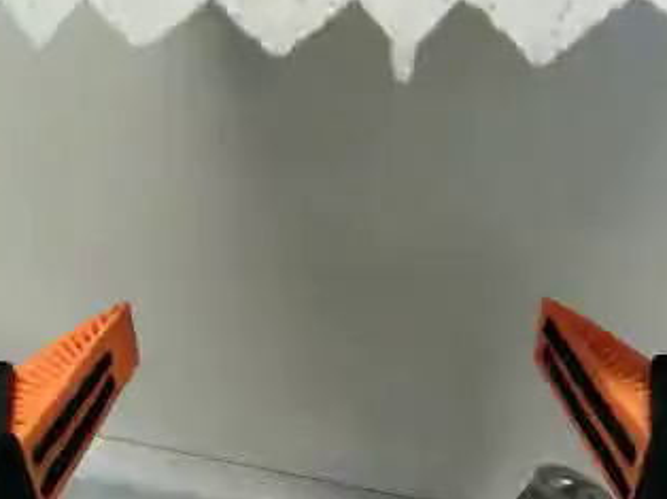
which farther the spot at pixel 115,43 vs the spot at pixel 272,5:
the spot at pixel 115,43
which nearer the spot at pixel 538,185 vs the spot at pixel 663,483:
the spot at pixel 663,483
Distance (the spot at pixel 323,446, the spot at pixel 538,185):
0.24 meters
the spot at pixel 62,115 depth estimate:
0.33 meters
